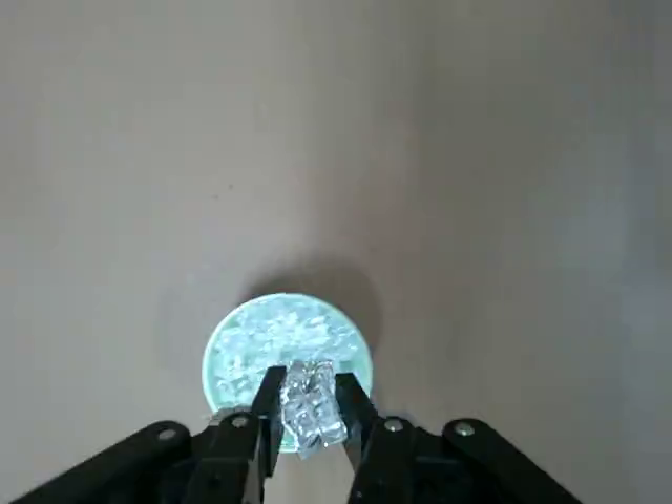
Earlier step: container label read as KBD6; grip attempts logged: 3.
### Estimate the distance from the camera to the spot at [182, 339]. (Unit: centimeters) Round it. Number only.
37

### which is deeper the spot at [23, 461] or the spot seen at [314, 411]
spot at [23, 461]

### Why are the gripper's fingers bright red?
The gripper's fingers are black, not red.

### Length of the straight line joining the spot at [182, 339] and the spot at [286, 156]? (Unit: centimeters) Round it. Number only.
19

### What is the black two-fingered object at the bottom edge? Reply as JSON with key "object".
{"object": "robot gripper"}

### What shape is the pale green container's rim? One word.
Round

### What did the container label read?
It read KBD6.

